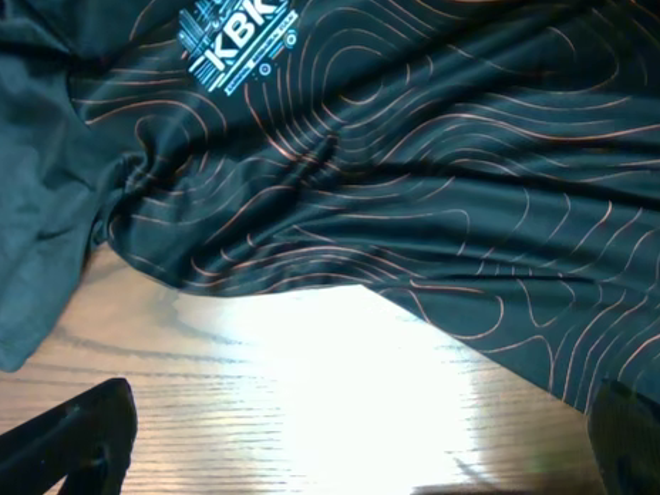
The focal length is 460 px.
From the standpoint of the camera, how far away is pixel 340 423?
1.061 feet

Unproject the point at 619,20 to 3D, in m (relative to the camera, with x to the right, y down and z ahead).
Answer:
(0.164, -0.129, 0.250)

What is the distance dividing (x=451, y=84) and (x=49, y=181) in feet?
0.865

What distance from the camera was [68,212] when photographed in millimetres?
314

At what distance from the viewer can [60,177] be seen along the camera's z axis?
309mm

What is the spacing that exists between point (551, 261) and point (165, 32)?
0.888 feet

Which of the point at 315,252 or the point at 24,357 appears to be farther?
the point at 24,357

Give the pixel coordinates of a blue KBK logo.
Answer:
[239, 27]

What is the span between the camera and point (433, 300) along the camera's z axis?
297 millimetres

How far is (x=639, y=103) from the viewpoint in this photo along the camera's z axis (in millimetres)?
256

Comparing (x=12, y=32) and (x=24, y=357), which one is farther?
(x=24, y=357)

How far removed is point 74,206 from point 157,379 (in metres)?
0.130

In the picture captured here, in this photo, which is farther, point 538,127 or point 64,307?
point 64,307

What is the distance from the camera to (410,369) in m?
0.310

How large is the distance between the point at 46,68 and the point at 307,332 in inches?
9.09

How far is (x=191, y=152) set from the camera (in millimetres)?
292

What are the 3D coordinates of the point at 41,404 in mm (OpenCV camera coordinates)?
(-212, 116, 352)

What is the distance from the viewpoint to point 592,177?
26.7cm
